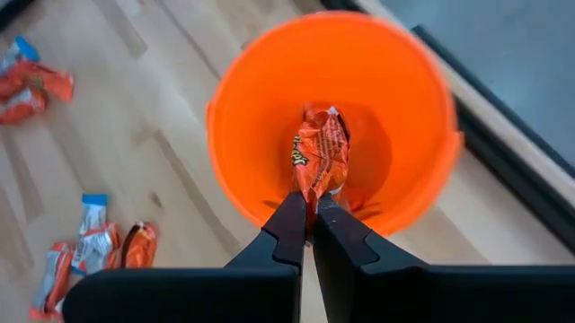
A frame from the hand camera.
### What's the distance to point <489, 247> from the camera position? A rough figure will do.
The depth is 10 in.

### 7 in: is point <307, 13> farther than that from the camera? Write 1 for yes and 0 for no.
1

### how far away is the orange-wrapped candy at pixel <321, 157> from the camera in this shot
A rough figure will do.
4 in or so.

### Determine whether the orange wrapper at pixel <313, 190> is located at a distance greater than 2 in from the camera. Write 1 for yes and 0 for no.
1

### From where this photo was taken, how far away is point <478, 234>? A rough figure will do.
10 in from the camera.

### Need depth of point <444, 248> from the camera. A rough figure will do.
About 10 in from the camera.

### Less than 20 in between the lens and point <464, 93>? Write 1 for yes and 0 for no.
1

